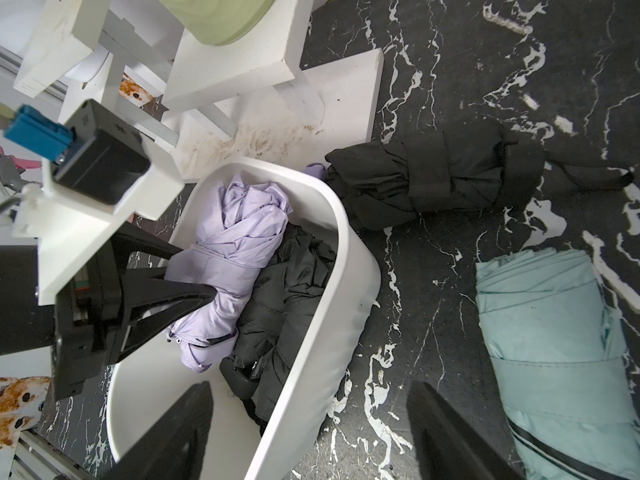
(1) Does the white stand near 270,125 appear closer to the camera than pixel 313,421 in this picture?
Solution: No
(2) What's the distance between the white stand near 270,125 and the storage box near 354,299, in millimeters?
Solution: Approximately 292 mm
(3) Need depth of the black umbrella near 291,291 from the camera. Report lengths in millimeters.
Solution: Approximately 257 mm
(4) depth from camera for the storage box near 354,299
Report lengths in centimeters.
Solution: Approximately 20.6 cm
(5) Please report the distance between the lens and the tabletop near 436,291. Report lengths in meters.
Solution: Approximately 0.251 m
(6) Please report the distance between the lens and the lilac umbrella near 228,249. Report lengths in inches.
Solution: Approximately 9.0 in
